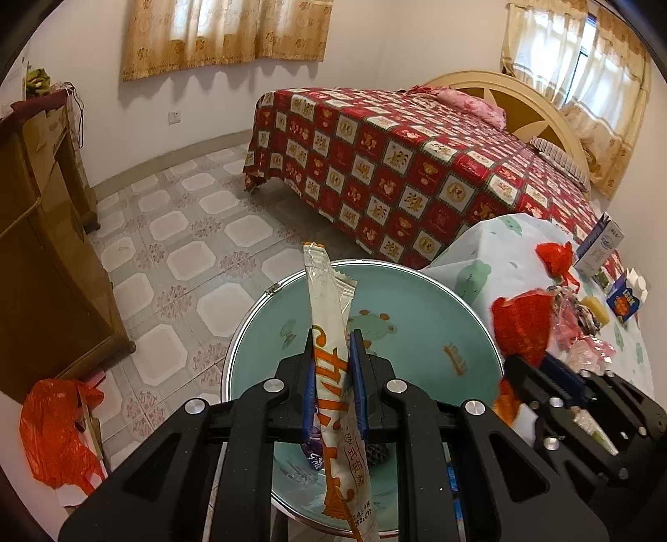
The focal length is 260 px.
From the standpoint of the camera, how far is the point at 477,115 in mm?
1475

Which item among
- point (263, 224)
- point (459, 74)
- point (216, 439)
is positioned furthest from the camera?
point (459, 74)

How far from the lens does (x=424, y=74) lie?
1.902m

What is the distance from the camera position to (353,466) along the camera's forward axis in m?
0.086

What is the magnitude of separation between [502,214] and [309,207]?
947 mm

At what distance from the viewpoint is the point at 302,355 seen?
3.82 inches

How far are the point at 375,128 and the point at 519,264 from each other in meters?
0.566

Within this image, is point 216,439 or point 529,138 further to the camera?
point 529,138

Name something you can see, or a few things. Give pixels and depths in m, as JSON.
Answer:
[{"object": "teal basin", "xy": [417, 308], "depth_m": 0.249}, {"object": "long white-orange wrapper", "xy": [327, 308], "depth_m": 0.107}]

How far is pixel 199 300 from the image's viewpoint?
2.737 feet

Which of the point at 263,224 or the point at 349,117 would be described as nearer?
the point at 349,117

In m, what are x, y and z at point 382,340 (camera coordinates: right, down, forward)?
(0.060, 0.080, 0.305)

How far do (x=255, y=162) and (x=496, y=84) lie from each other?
7.303ft

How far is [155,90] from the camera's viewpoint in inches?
37.63

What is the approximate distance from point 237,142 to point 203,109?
1.380 feet

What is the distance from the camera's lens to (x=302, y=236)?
1.136 meters

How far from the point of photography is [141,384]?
0.587m

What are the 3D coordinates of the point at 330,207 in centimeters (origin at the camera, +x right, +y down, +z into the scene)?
(-1.3, -25.2, 94.6)
